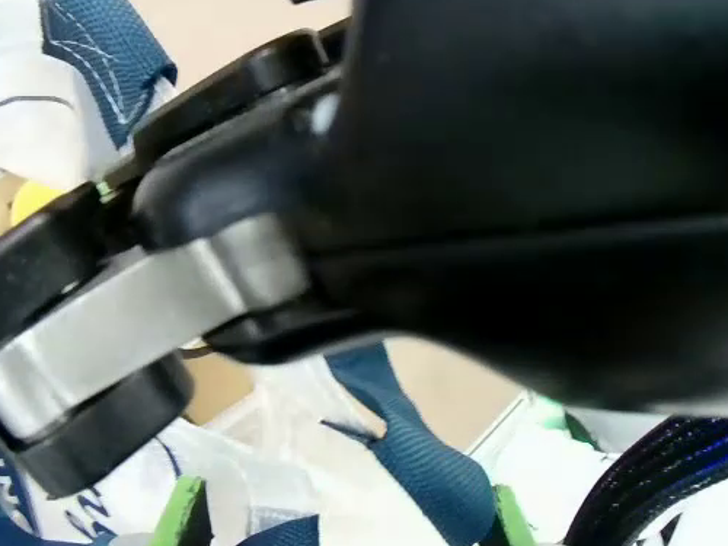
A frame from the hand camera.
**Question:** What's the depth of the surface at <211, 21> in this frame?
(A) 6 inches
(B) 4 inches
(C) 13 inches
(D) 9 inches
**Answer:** (C) 13 inches

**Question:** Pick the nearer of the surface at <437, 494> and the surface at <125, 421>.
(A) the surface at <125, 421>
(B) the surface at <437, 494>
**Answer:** (A) the surface at <125, 421>

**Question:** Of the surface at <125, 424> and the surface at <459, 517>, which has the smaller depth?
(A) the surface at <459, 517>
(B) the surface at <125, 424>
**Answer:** (B) the surface at <125, 424>

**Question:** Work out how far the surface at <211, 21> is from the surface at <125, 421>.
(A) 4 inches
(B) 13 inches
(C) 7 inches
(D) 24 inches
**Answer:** (B) 13 inches

